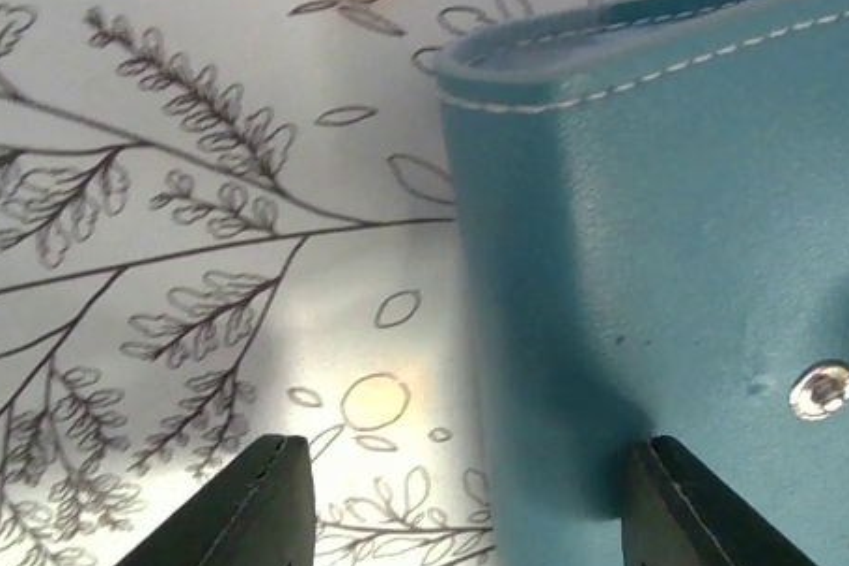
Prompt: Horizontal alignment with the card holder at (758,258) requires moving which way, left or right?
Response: right

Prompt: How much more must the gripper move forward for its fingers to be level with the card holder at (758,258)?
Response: 0.006 m

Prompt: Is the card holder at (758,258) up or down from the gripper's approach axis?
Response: up

